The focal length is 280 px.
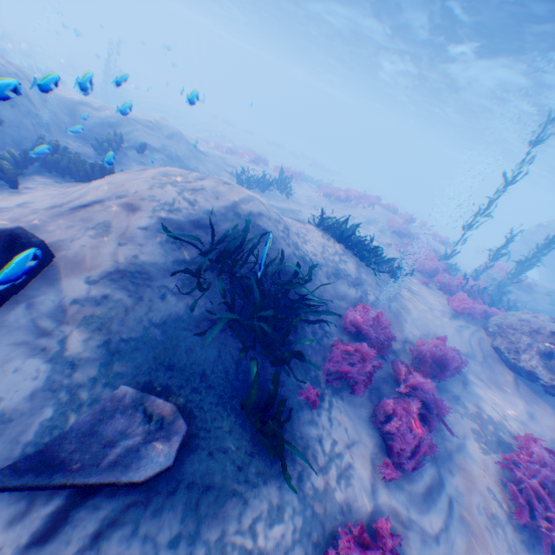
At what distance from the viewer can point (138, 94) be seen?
1294 inches

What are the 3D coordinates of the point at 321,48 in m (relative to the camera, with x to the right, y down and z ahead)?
(5.26, -27.53, 33.31)

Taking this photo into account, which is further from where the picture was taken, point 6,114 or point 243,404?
point 6,114

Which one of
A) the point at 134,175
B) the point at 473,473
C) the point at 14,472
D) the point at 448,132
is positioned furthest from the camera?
the point at 448,132

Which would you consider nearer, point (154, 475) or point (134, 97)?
point (154, 475)

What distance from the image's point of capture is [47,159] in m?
7.84

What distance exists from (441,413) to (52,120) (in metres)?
13.9

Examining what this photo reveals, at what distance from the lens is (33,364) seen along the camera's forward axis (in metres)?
3.19

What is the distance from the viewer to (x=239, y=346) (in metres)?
4.59

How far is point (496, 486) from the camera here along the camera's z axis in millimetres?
5031

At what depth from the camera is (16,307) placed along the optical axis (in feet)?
11.4

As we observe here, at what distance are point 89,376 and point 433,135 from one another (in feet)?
223

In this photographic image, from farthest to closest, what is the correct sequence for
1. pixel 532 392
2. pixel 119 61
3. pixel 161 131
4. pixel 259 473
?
pixel 119 61
pixel 161 131
pixel 532 392
pixel 259 473

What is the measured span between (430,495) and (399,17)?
81.2 feet

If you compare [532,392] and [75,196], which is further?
[532,392]

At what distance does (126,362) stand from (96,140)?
33.1 ft

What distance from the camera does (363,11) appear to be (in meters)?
19.3

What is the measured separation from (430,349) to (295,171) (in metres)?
17.8

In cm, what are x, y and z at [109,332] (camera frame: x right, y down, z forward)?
(-224, 74, 371)

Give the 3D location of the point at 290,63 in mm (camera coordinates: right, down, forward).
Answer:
(2631, -41838, 54312)

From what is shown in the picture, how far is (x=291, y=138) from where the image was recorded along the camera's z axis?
7350 centimetres

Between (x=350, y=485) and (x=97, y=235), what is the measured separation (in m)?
5.42

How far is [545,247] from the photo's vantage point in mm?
12250
